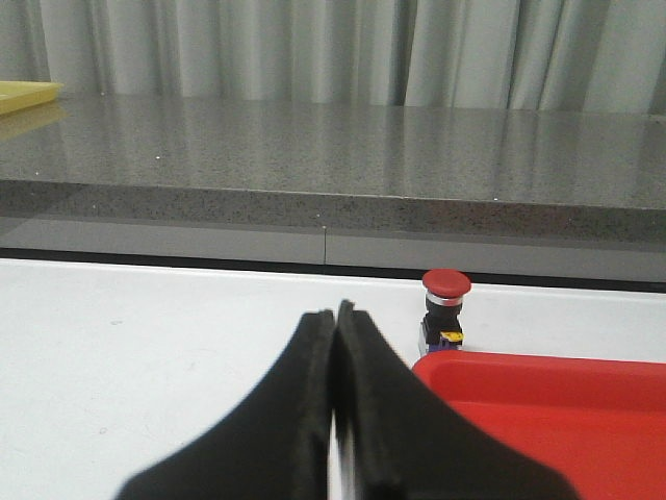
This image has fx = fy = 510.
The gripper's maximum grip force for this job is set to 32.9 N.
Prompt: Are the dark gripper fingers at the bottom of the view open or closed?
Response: Closed, or very nearly

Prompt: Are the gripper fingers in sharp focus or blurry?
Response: Blurry

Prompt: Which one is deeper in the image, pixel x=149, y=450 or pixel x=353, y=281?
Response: Pixel x=353, y=281

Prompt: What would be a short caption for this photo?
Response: Robot gripper over a white tabletop

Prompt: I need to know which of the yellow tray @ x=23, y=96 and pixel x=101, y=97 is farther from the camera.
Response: Pixel x=101, y=97

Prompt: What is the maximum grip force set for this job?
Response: The maximum grip force is set to 32.9 N.

